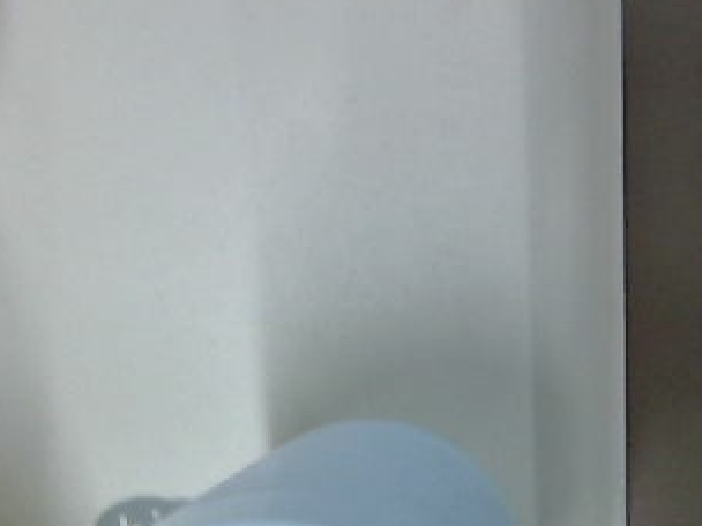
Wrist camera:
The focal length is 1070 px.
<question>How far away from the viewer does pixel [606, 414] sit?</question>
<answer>0.223 m.</answer>
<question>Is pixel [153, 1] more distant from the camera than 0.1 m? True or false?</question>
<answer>True.</answer>
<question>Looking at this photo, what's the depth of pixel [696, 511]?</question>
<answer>0.227 m.</answer>
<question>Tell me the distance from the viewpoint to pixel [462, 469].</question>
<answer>0.207 m.</answer>
